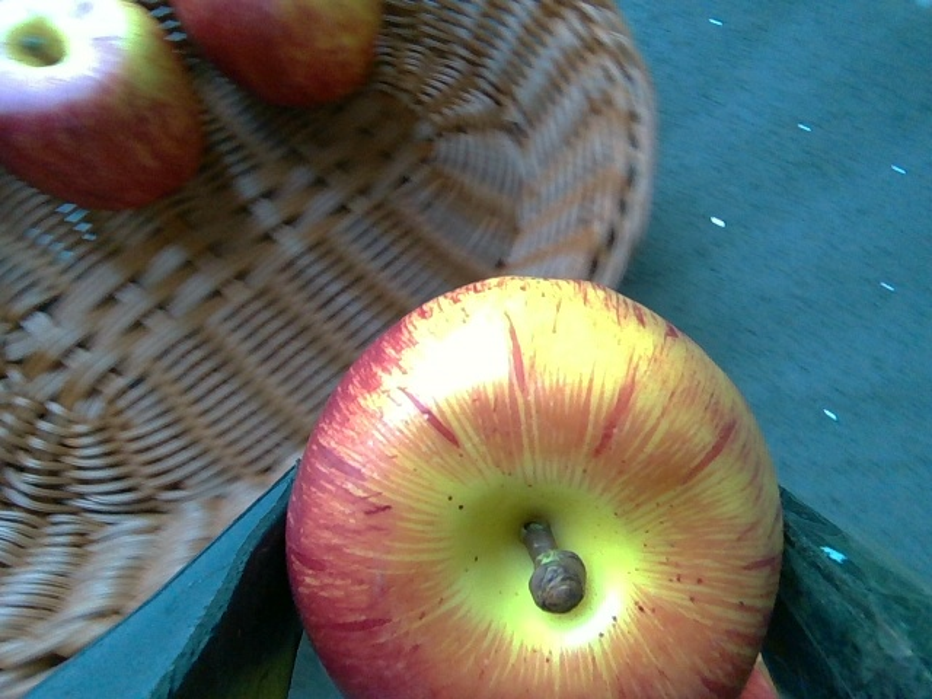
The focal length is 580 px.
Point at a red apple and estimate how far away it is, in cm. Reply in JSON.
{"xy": [545, 408], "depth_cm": 6.6}
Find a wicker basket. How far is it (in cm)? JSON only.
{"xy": [179, 334], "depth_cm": 22.2}
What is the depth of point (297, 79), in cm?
21.4
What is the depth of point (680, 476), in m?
0.065
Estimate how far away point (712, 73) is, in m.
0.332
